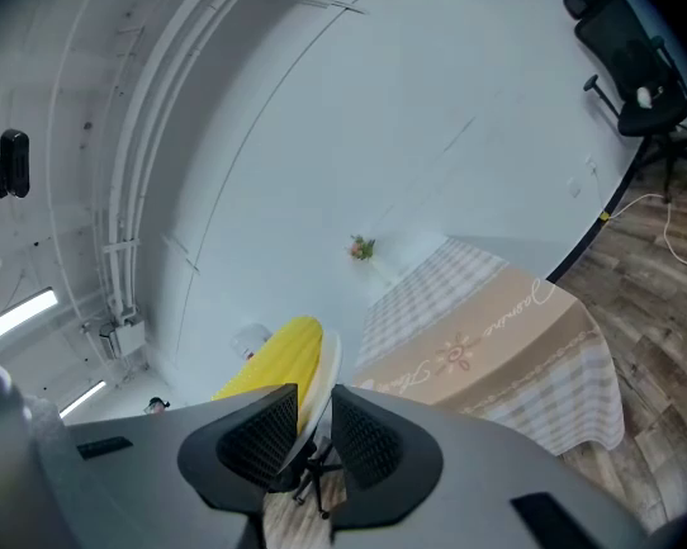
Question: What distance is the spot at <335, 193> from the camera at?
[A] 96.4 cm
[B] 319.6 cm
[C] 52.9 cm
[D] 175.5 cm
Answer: [A] 96.4 cm

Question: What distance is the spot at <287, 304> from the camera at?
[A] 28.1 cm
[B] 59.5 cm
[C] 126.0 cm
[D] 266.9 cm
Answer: [C] 126.0 cm

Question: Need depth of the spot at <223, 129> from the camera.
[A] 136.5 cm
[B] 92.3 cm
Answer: [B] 92.3 cm

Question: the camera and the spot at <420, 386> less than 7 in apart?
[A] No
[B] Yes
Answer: [A] No

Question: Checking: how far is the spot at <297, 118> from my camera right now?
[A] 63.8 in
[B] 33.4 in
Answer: [B] 33.4 in

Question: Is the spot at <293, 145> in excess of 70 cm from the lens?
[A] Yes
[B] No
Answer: [A] Yes

